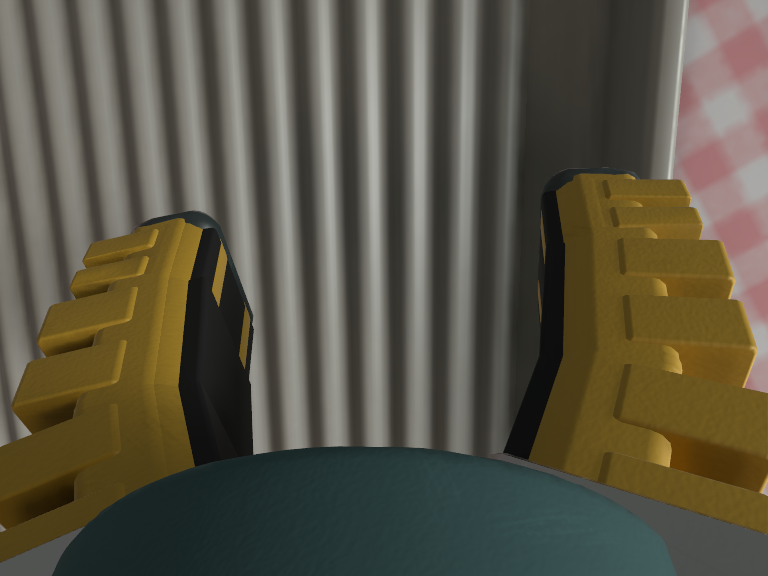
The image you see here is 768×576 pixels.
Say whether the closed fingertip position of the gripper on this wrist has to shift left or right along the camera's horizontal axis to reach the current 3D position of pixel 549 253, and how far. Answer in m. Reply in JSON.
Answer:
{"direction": "right", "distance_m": 0.027}

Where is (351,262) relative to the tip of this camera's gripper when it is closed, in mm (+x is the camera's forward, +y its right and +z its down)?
(97, -12, -8)

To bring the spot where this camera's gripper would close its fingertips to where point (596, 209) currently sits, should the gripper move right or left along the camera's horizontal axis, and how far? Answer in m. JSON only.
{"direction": "right", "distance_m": 0.036}

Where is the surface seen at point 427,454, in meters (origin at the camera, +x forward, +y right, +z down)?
(0.046, 0.003, 0.013)

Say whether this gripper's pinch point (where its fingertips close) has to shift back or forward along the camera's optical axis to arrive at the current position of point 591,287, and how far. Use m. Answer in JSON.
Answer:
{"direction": "back", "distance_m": 0.035}

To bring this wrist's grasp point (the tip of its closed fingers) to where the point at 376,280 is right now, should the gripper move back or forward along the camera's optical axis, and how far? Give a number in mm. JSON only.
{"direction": "forward", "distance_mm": 97}

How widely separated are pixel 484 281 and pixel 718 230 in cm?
8.3

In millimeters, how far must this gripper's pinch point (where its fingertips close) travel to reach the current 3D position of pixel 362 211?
94

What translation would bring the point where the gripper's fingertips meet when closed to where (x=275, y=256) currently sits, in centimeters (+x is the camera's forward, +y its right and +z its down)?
(9.7, -4.0, -1.0)

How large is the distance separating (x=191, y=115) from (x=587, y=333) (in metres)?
0.18

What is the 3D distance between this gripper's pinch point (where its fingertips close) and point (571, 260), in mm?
40

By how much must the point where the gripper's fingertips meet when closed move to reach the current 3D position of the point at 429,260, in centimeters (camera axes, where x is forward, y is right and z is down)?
(9.5, 1.7, -0.9)

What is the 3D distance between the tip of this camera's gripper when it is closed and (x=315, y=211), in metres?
0.10

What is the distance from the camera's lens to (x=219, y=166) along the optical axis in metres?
0.21

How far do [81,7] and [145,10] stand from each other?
0.072ft

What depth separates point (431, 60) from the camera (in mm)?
199

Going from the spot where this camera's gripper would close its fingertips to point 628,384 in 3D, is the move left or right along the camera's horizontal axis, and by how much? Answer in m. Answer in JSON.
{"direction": "right", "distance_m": 0.029}

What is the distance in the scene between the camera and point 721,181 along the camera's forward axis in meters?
0.20

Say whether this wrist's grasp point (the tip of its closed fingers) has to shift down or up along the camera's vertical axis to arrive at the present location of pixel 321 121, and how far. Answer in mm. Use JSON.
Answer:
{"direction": "up", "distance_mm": 57}

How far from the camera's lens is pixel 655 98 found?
0.557ft
